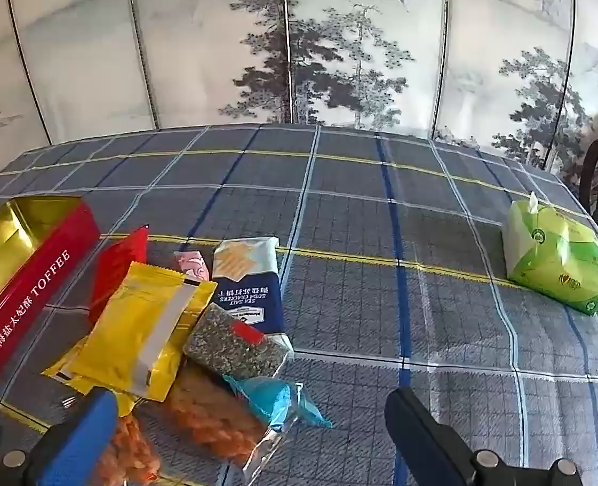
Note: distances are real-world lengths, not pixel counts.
The spot at column 491, row 174 from the spot at column 351, row 149, distance? Reply in plain English.
From the spot at column 491, row 174 to the spot at column 351, row 149 it is 24.8 centimeters.
Is the gap between the camera and the spot at column 269, row 251 smaller than 14 centimeters? Return a boolean.
false
The spot at column 422, row 324 is how far from the camera? Reply in plain English.
Looking through the camera, the spot at column 422, row 324 is about 24.7 centimeters away.
